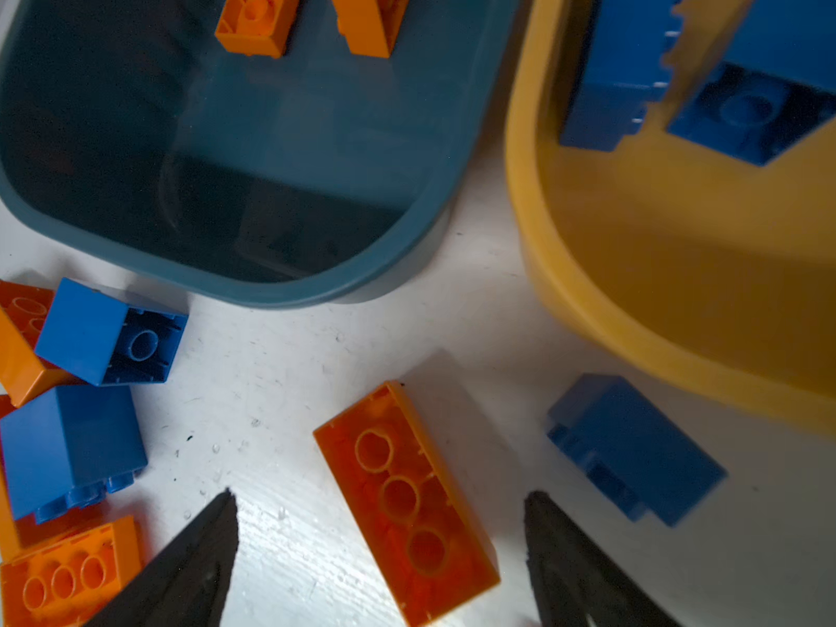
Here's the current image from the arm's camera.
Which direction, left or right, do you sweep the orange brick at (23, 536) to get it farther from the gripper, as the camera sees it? left
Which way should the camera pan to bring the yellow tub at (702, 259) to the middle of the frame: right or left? right
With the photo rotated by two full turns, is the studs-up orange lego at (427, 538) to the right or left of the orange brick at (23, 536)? right
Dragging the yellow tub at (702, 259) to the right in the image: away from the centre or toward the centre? away from the centre
